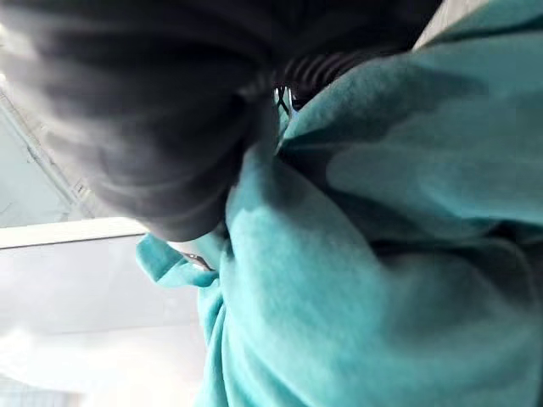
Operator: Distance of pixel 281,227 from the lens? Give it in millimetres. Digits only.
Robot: 70
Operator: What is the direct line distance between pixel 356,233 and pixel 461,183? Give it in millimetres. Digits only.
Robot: 26
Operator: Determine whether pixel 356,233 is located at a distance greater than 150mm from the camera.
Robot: no
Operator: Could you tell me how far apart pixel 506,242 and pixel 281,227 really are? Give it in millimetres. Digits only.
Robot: 53
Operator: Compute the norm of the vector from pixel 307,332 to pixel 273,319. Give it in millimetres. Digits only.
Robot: 9
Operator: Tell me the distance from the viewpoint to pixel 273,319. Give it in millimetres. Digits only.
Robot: 69
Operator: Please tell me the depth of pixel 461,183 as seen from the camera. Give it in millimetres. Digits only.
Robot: 62
